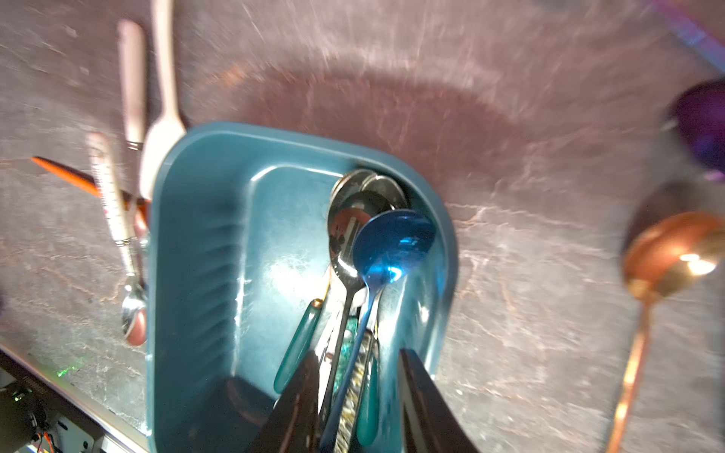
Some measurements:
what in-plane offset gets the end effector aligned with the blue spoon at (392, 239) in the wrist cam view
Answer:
right 1.6 centimetres, up 2.7 centimetres
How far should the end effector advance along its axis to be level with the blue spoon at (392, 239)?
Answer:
4.2 centimetres
